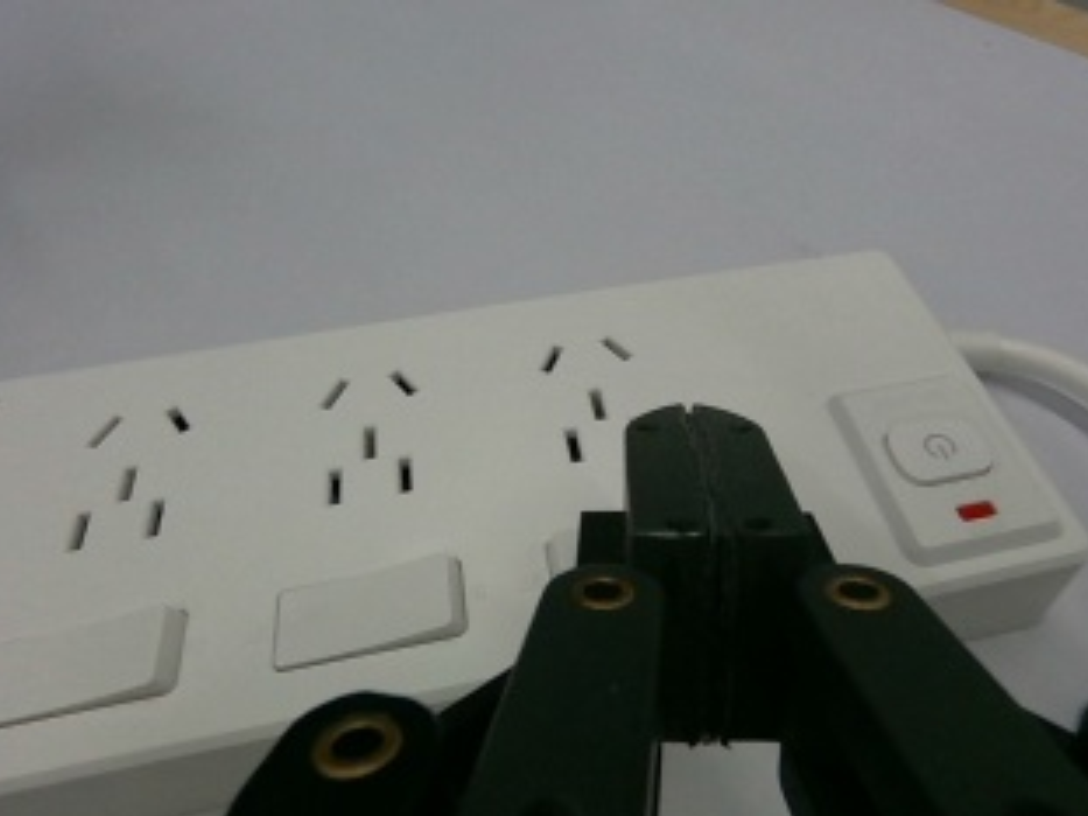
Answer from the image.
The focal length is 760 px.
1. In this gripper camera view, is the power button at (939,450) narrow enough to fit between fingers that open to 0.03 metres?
Yep
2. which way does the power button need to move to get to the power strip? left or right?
Left
